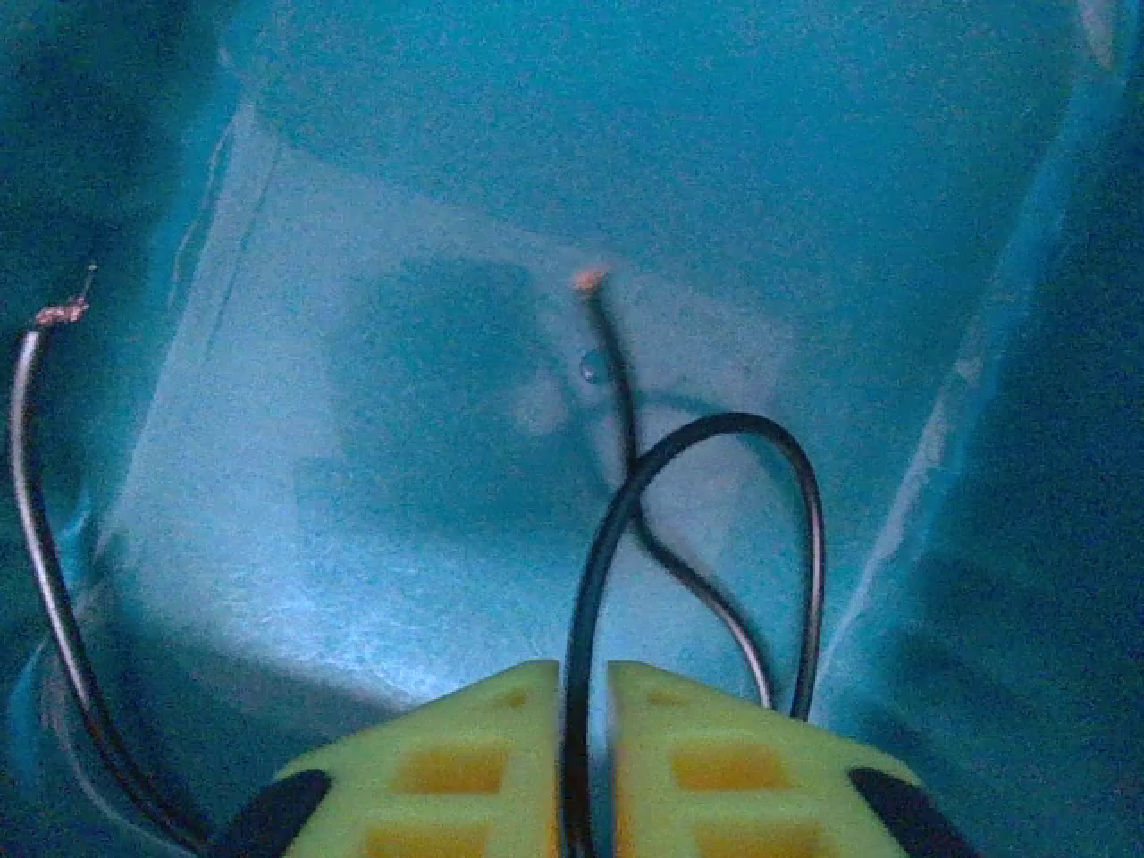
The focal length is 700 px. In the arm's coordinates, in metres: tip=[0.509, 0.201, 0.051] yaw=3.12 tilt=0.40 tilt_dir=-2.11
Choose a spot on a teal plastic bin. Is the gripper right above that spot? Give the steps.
Teal plastic bin: at (360, 449)
Going straight down, the gripper lands at: (548, 614)
Gap right in the picture ≈ -0.030 m
Gap up in the picture ≈ 0.030 m
Picture right, in the arm's axes = (cos(yaw), sin(yaw)) = (cos(3.12), sin(3.12)) = (-1.000, 0.022)
Picture up, in the arm's axes = (-sin(yaw), cos(yaw)) = (-0.022, -1.000)
Move = gap right · picture right + gap up · picture up = -0.030 · (-1.000, 0.022) + 0.030 · (-0.022, -1.000) = (0.029, -0.031) m
New position = tip + move = (0.509, 0.201) + (0.029, -0.031) = (0.538, 0.170) m
Length of the move = √(0.029² + (-0.031)²) = 0.042 m
Lined up (within 0.02 m)? 0.042 ≥ 0.02, so no
